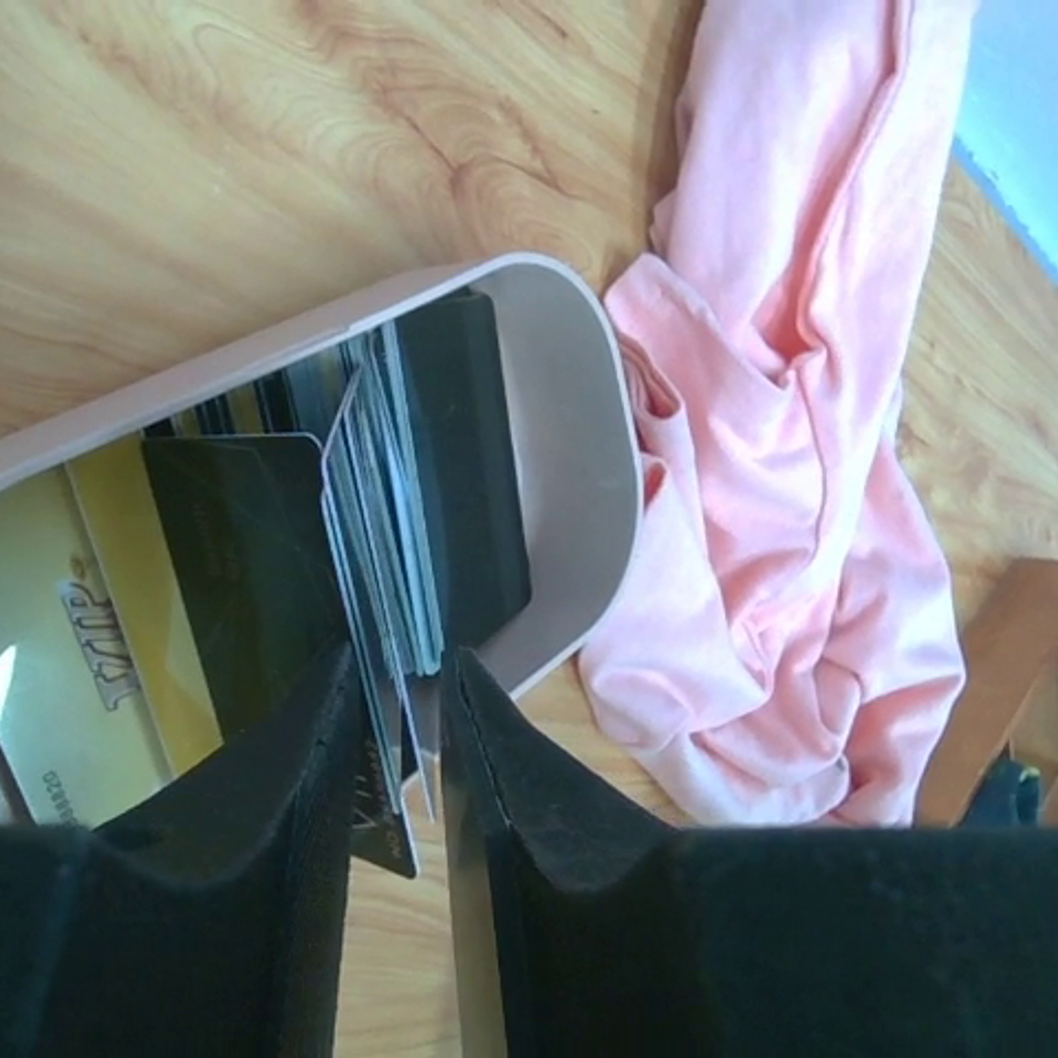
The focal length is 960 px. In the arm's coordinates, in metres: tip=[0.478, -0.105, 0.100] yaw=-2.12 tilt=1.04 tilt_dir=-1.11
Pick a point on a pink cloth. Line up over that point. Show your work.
Pink cloth: at (774, 673)
Going straight down, the gripper lands at: (235, 621)
Offset right in the picture ≈ 0.247 m
Offset up in the picture ≈ -0.042 m
Picture right, in the arm's axes = (cos(yaw), sin(yaw)) = (cos(-2.12), sin(-2.12)) = (-0.522, -0.853)
Picture up, in the arm's axes = (-sin(yaw), cos(yaw)) = (0.853, -0.522)
Move = offset right × picture right + offset up × picture up = 0.247 × (-0.522, -0.853) + (-0.042) × (0.853, -0.522) = (-0.165, -0.189) m
Goal = tip + move = (0.478, -0.105) + (-0.165, -0.189) = (0.313, -0.294) m
Distance to move = √((-0.165)² + (-0.189)²) = 0.251 m
Lined up to begin with (within 0.02 m)? 0.251 ≥ 0.02, so no
